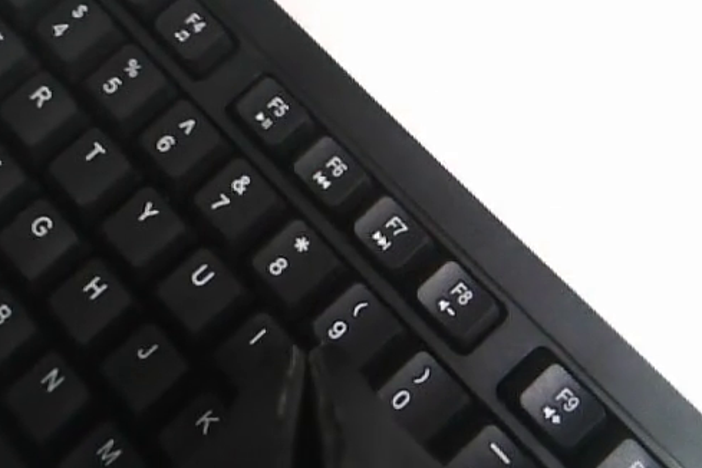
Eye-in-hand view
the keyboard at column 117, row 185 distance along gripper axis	5.2 cm
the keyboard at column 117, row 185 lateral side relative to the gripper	Left
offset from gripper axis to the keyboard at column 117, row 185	4.1 cm to the left; 2.9 cm up
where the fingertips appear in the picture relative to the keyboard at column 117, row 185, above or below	Below
